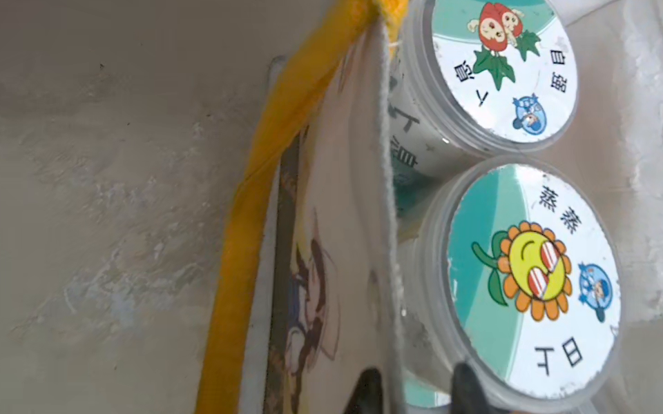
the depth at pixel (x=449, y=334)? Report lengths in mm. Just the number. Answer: 147
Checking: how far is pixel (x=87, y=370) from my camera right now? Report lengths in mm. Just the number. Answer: 284
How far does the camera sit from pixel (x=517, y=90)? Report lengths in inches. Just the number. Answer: 6.8
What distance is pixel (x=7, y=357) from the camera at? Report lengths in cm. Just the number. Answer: 27.7
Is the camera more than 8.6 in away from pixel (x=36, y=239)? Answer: Yes
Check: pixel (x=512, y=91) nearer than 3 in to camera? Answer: No
